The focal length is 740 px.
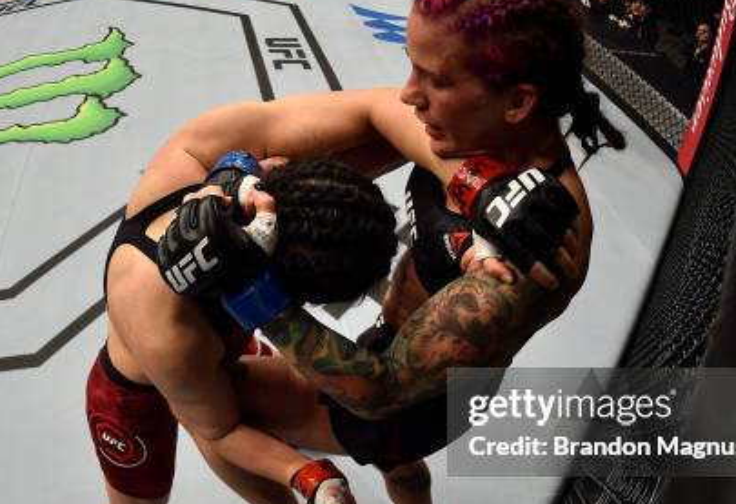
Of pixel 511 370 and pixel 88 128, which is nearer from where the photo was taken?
pixel 511 370

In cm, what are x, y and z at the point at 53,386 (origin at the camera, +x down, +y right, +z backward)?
(50, -117, -269)

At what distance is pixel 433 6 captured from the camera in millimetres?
1290

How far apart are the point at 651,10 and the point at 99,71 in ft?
13.0

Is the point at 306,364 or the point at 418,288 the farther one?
the point at 418,288

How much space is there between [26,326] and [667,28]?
479 cm

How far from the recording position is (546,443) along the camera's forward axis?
242 cm

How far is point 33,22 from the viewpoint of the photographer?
659 centimetres

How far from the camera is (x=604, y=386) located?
8.33 feet

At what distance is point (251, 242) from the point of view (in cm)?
107

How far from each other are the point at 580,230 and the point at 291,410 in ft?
2.53

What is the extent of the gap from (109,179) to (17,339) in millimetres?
1281

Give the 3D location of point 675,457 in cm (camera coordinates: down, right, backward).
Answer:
(20, 29, -70)

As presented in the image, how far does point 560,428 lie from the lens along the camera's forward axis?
245 cm

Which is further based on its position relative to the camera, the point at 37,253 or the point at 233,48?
the point at 233,48

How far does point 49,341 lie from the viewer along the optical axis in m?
2.90

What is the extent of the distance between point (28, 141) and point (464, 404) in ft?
12.6

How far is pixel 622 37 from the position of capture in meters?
5.09

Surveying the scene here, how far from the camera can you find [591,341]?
2.77 meters

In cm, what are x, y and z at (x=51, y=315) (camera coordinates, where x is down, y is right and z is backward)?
(27, -132, -303)

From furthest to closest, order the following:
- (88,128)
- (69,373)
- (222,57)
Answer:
(222,57) → (88,128) → (69,373)

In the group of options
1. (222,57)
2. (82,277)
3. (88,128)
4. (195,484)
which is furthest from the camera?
(222,57)

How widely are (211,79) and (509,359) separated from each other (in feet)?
13.3
